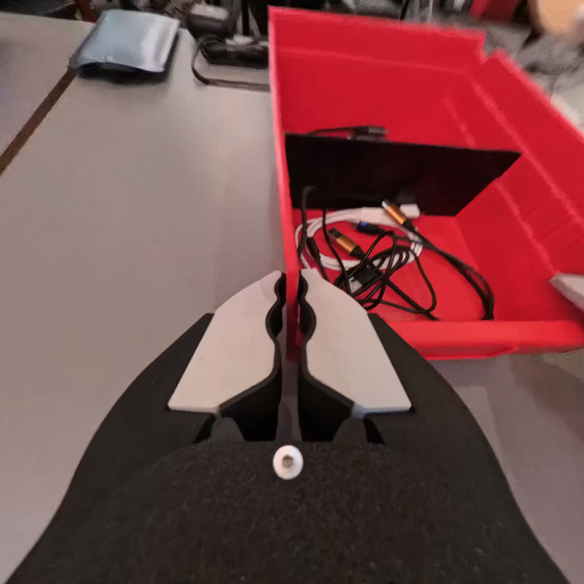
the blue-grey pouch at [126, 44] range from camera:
332 mm.
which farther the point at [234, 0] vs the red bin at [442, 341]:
The point at [234, 0].
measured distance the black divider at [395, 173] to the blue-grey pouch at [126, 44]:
409 mm.
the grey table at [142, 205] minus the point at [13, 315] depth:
59 mm.
